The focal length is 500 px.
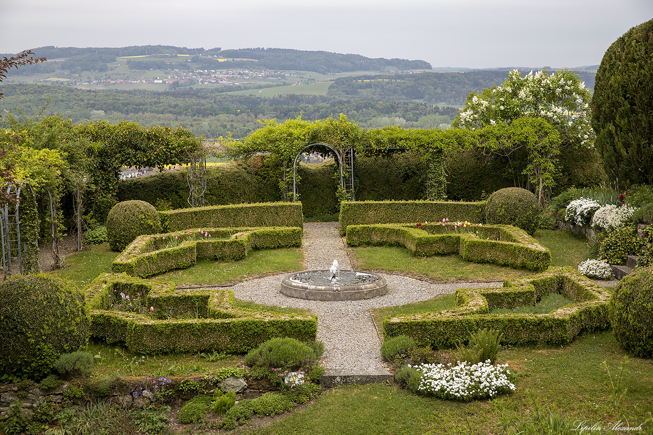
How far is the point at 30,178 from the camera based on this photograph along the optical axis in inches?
474

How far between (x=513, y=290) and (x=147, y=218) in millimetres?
11072

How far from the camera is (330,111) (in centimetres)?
4406

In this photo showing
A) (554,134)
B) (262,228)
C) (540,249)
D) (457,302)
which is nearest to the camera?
(457,302)

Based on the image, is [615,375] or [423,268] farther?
[423,268]

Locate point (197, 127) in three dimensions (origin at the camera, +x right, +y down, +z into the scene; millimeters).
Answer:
(-9750, -6812, 37344)

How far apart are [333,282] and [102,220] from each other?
37.3 feet

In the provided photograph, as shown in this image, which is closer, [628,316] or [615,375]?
[615,375]

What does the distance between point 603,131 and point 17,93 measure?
125ft

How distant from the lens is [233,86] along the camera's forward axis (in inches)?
2741

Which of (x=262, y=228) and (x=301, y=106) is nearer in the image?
(x=262, y=228)

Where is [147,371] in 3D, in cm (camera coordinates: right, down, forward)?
(-266, 229, 736)

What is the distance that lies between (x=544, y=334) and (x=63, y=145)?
15201mm

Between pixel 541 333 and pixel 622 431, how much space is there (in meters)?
2.81

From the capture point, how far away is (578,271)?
11.4 meters

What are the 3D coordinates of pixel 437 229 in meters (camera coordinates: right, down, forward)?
(3.60, 0.39, 16.03)

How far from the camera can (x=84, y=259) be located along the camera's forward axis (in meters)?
14.8

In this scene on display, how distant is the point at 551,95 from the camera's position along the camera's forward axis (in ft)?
72.2

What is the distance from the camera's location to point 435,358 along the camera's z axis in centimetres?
741

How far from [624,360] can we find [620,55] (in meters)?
11.8

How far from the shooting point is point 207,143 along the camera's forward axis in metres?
19.9

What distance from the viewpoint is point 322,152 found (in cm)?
2147

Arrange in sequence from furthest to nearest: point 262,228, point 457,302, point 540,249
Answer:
point 262,228
point 540,249
point 457,302
